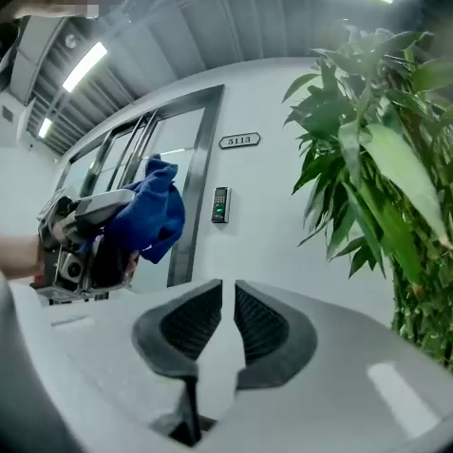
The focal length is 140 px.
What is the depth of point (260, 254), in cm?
60.5
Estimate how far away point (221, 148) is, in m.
0.864
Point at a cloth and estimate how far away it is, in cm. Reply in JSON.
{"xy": [149, 211], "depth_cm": 13.3}
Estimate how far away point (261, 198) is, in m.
0.689
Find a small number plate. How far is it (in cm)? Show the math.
Position in the image: (239, 141)
Edges: (218, 143), (261, 138)
Span in pixels = √((261 - 218)² + (143 - 138)²) = 43 px
Real span ≈ 27.2 cm
Depth = focal length · real span / span in pixels = 140 · 27.2 / 43 = 88.6 cm
